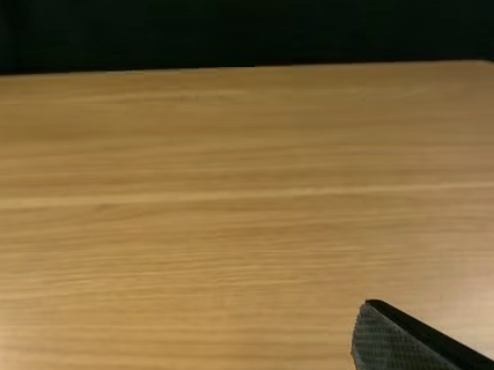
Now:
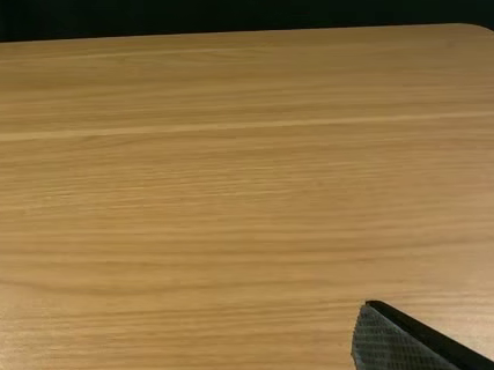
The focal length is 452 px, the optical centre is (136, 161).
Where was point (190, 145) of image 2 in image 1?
[203, 219]
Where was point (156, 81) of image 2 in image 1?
[169, 133]
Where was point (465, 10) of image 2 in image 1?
[486, 42]
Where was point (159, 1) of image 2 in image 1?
[171, 27]
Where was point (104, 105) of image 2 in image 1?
[116, 164]
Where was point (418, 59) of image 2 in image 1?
[435, 110]
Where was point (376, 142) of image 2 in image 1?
[389, 221]
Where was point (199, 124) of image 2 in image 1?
[212, 192]
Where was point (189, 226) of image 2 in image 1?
[201, 323]
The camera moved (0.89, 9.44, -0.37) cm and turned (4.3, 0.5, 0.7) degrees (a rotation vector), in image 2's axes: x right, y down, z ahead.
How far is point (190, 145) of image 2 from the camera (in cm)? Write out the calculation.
In image 1: (203, 219)
Lens distortion: small
Corrected for the turn = (203, 219) rotated by (-4.3, -0.5, -0.7) degrees = (201, 253)
Shift in y = 253 - 145 = 108 px
Pixels from centre = 253 - 161 = 92 px
Depth = (focal length · move down - pixels from centre · move ahead) / shift = (452 · 9.44 - 92 · (-0.37)) / 108 = (4266.88 - (-34.04)) / 108 = 4300.92 / 108 = 39.8 cm
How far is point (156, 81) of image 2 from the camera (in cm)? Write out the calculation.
In image 1: (169, 133)
Lens distortion: small
Corrected for the turn = (169, 133) rotated by (-4.3, -0.5, -0.7) degrees = (165, 167)
Shift in y = 167 - 81 = 86 px
Pixels from centre = 167 - 161 = 6 px
Depth = (focal length · move down - pixels from centre · move ahead) / shift = (452 · 9.44 - 6 · (-0.37)) / 86 = (4266.88 - (-2.22)) / 86 = 4269.1 / 86 = 49.6 cm
